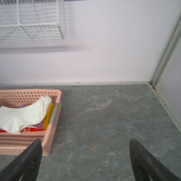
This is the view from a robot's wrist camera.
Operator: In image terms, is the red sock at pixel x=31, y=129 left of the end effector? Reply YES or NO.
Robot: YES
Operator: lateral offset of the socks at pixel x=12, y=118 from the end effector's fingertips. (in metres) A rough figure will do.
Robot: 0.26 metres to the left
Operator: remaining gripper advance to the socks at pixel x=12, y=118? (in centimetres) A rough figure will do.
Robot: 21 centimetres
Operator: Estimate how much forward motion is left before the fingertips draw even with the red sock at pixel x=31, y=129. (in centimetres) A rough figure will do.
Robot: 21 centimetres
